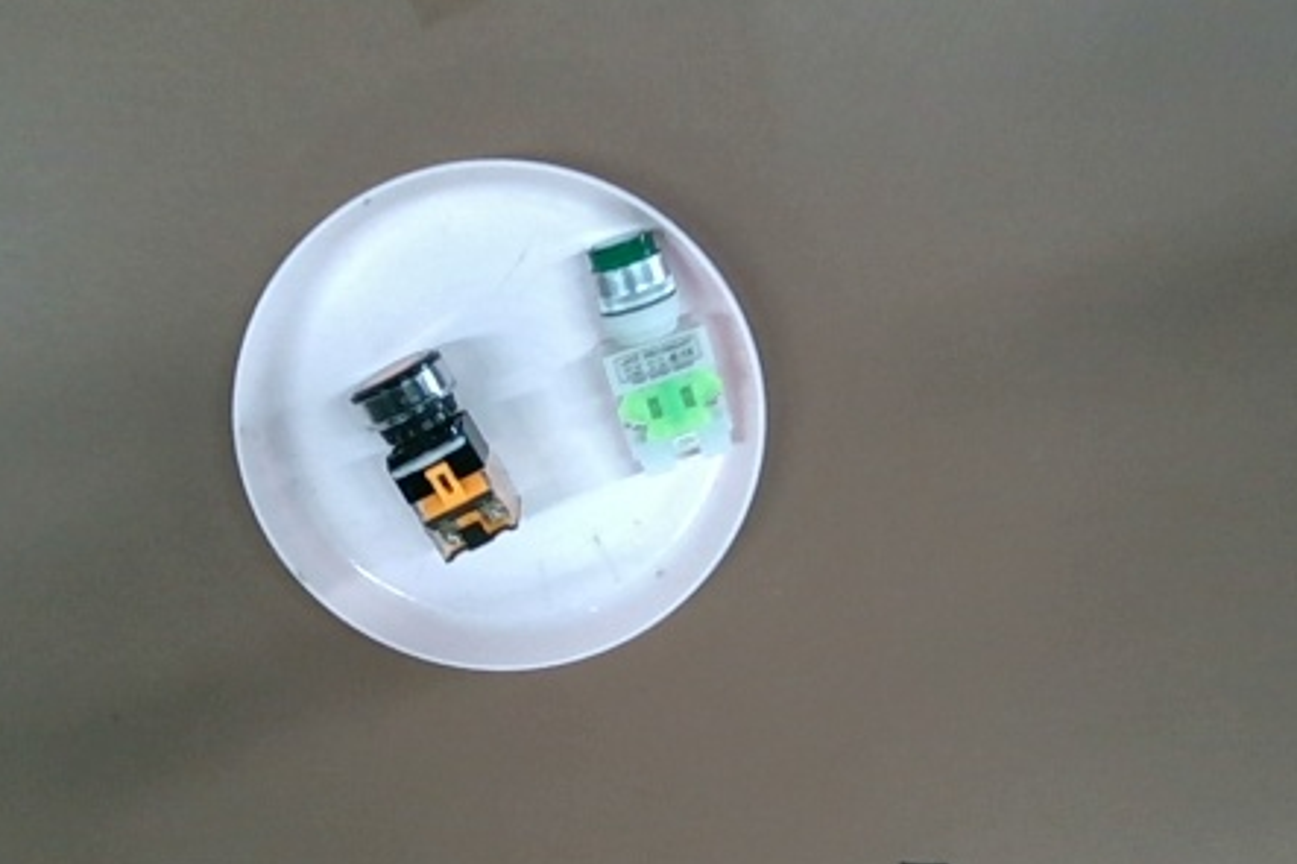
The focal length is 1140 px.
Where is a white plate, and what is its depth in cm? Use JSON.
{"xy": [458, 256], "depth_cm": 39.4}
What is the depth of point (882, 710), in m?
0.462
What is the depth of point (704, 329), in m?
0.402
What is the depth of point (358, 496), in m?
0.416
